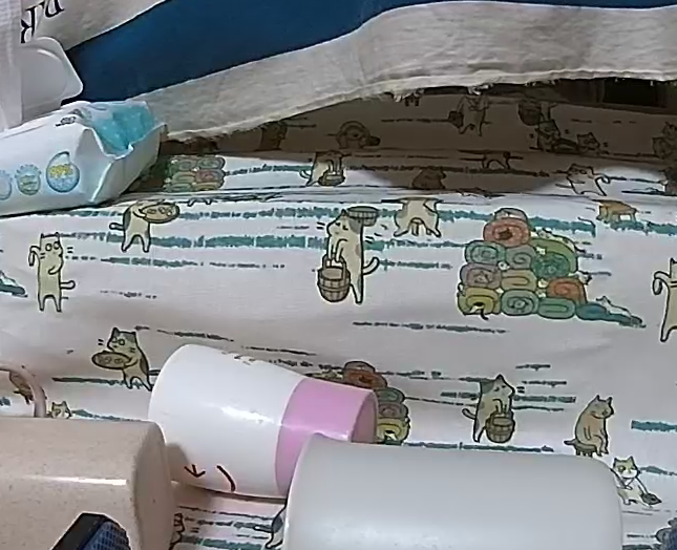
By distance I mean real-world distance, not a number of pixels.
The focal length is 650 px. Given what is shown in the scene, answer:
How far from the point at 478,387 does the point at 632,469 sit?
0.114m

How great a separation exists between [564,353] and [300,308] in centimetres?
15.7

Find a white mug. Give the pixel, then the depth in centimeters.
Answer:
(452, 543), 18.9 centimeters

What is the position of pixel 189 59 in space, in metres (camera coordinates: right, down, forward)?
(-0.108, -0.155, 0.436)

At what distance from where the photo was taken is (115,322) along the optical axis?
0.394 m

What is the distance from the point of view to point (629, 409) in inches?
14.53

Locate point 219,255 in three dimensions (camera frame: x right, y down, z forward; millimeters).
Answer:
(-71, -12, 380)

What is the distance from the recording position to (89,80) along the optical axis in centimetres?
46.3

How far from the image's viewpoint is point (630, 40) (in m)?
0.357

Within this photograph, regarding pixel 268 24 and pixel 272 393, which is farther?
pixel 268 24

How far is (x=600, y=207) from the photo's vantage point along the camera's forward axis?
0.353 metres

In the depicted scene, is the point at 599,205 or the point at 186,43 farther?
the point at 186,43

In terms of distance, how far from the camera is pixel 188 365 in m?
0.328

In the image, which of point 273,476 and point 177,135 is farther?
point 177,135

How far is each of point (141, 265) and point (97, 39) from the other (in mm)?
203

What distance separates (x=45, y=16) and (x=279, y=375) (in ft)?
1.137

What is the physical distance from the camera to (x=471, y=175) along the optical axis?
441 mm

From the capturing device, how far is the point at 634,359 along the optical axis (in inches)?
14.04
